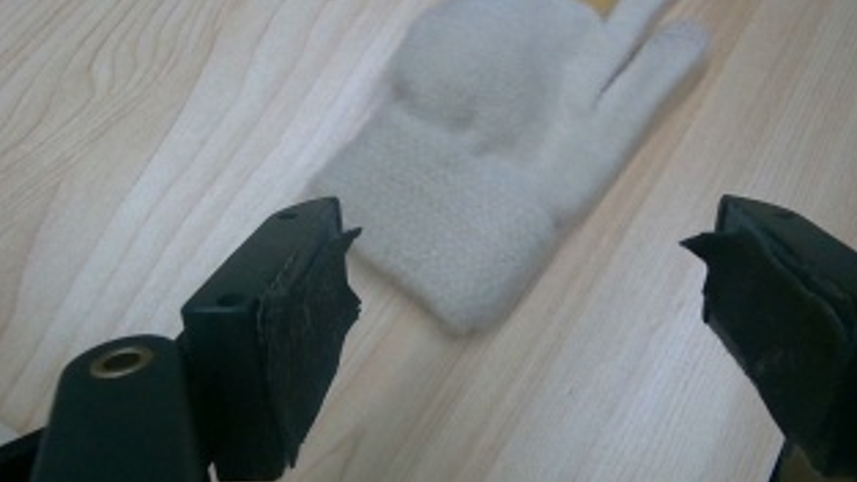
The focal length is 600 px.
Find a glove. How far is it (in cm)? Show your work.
Position in the image: (527, 80)
Opposite edges: (418, 23), (612, 180)
Apparent span = √((612 - 418)² + (180 - 23)²) = 250 px
Physical span ≈ 9.1 cm
Depth = focal length × physical span / apparent span = 600 × 9.1 / 250 = 21.8 cm
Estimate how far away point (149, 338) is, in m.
0.07
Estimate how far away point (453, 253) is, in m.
0.20
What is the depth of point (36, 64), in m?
0.22
